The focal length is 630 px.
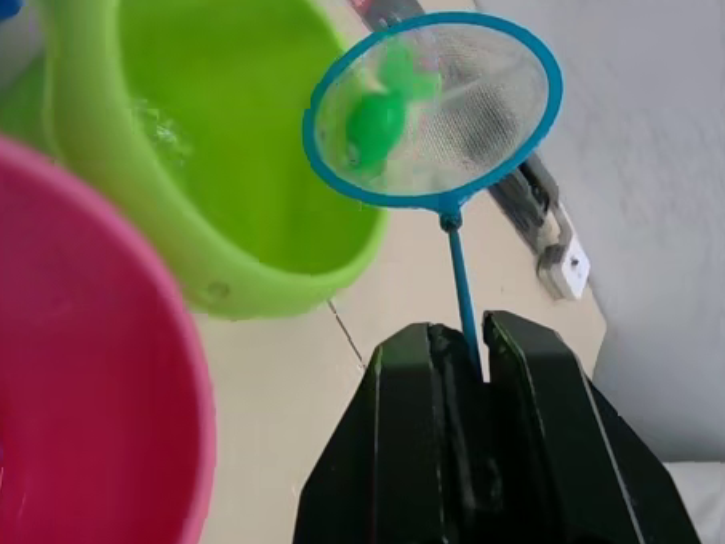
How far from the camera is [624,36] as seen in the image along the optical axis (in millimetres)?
520

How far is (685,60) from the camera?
504 mm

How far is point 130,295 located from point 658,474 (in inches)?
5.32

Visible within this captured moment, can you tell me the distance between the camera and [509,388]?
70 mm

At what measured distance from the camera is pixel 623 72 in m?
0.538

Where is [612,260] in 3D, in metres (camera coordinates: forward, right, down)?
(0.654, 0.269, -0.013)

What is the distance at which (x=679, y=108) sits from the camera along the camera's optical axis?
0.530m

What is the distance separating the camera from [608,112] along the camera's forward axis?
22.32 inches

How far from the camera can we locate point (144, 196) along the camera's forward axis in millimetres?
160

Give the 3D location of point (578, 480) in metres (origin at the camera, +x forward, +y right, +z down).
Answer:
(0.056, 0.020, 0.020)

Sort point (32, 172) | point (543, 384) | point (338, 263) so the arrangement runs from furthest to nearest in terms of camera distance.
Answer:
point (338, 263), point (32, 172), point (543, 384)

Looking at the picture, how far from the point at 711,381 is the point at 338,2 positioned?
584 mm

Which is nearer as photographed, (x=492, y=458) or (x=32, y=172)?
(x=492, y=458)

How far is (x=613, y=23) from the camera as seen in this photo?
20.45 inches

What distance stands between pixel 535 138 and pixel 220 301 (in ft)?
0.331

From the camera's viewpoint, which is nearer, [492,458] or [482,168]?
[492,458]

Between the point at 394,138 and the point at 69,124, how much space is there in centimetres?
8.4

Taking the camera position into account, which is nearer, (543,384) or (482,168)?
(543,384)

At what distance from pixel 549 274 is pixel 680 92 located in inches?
7.71

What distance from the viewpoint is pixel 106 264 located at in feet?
0.521

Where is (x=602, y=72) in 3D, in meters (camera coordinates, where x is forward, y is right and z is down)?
(0.548, 0.216, -0.179)

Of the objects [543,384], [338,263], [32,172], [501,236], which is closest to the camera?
[543,384]
